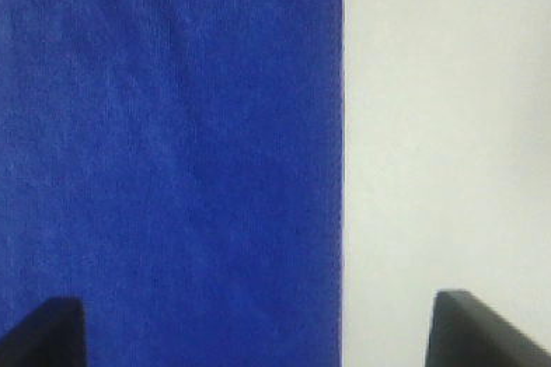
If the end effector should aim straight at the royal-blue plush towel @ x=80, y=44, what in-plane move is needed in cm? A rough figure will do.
Shift 7 cm to the left and 1 cm up.

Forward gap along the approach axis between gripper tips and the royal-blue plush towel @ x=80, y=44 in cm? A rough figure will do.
22 cm forward.

